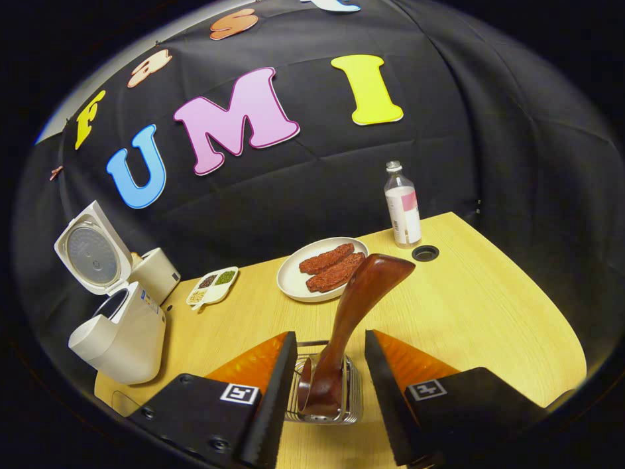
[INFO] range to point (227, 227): 66 cm.
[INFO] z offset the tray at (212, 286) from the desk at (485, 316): 33 cm.
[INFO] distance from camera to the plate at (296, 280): 42 cm.
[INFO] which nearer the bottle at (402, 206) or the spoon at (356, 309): The spoon.
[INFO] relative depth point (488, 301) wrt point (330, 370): 8 cm.
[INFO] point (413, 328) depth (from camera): 23 cm.
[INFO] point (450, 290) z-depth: 25 cm.
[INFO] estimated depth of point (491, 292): 21 cm.
